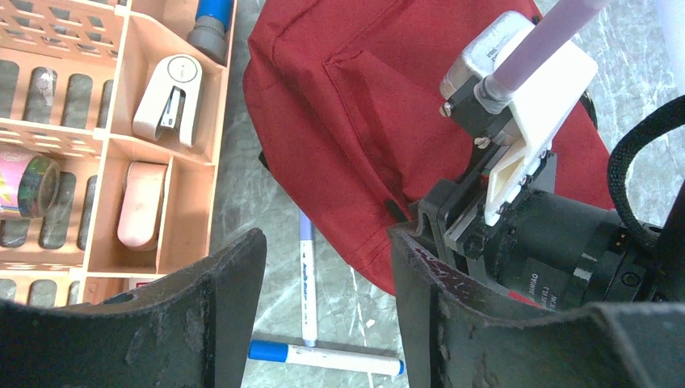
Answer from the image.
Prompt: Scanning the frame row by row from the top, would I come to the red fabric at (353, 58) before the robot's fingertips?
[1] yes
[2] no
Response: [1] yes

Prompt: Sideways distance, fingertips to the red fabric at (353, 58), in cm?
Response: 1.3 cm right

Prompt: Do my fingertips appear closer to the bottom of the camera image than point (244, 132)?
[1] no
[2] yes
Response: [2] yes

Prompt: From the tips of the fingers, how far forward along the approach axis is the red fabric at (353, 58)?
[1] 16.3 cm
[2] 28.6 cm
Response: [1] 16.3 cm

